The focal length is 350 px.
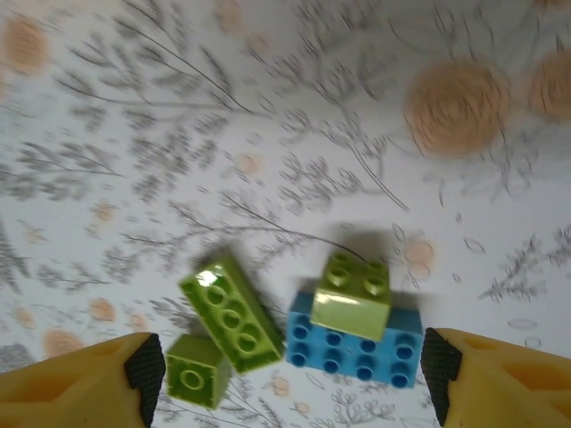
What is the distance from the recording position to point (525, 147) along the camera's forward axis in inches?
5.55

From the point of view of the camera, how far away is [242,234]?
0.610 ft

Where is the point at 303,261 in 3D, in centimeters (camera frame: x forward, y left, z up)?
(18.1, -0.8, -2.5)

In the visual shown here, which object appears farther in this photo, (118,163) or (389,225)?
(118,163)

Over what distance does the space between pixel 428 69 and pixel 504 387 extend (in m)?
0.12

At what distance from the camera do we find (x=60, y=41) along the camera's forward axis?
0.589 ft

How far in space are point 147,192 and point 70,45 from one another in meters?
0.08

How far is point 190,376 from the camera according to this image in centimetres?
19.9

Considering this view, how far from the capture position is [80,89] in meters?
0.18

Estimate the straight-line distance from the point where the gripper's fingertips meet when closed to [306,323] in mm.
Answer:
77

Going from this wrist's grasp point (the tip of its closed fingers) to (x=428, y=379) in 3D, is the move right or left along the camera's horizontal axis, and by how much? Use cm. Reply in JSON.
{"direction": "right", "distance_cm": 3.6}

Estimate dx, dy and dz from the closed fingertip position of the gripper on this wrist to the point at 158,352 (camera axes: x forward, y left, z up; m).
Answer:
(-0.002, 0.035, -0.001)

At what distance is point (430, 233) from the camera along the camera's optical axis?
0.527ft

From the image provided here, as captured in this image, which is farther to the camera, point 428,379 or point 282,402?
point 282,402

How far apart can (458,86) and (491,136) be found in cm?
2.5

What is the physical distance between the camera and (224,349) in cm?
19.5

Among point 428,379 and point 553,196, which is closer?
point 428,379

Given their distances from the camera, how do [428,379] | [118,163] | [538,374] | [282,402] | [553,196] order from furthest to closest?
[282,402]
[118,163]
[553,196]
[428,379]
[538,374]

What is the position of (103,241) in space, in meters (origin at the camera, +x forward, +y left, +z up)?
(0.211, 0.113, -0.017)

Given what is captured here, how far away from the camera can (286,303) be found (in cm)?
19.1

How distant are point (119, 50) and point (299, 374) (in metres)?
0.20

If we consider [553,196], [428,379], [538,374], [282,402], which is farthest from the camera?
[282,402]

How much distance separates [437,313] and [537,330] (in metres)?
0.04

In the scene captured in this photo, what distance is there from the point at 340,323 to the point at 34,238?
0.21 meters

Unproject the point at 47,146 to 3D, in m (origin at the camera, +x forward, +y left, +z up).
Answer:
(0.201, 0.140, 0.039)

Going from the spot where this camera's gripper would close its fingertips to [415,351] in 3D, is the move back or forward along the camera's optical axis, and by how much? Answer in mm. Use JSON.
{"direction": "forward", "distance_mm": 64}

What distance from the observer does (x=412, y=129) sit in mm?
150
